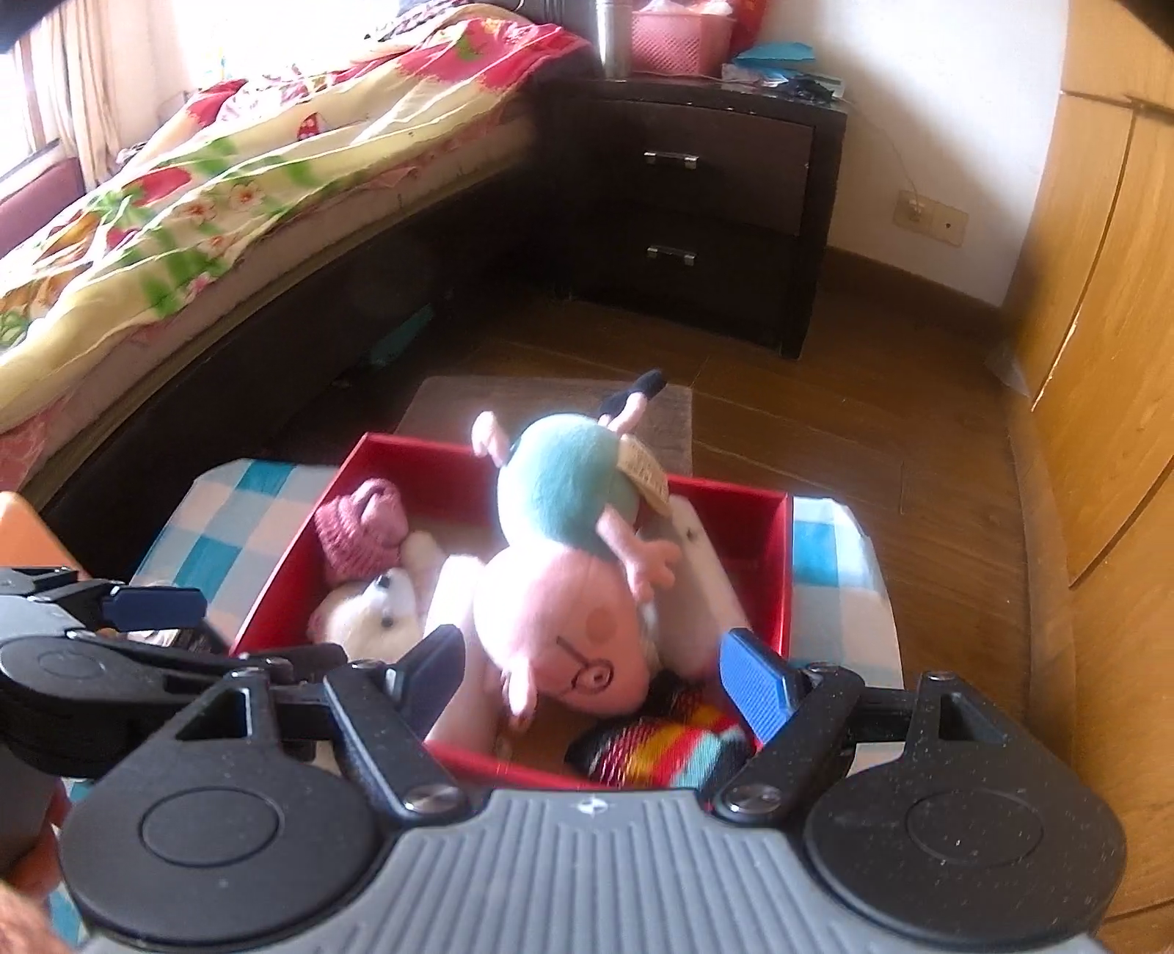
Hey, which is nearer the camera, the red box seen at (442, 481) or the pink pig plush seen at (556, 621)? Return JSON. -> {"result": "pink pig plush"}
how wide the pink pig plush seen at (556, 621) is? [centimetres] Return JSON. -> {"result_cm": 7.3}
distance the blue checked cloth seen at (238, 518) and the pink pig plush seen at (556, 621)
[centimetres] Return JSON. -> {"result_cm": 32.1}
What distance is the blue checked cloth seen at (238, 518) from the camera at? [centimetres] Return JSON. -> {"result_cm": 38.7}
